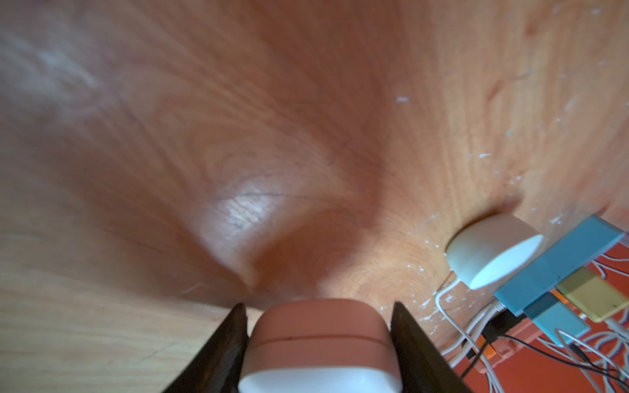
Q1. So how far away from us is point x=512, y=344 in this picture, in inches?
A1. ~18.1 in

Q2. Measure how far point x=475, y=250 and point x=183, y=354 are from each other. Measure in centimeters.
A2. ~16.6 cm

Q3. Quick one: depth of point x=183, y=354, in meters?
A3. ~0.100 m

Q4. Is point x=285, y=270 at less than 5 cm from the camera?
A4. no

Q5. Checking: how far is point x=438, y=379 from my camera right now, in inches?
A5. ~2.4 in

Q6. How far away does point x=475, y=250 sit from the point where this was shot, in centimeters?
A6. ~13.6 cm

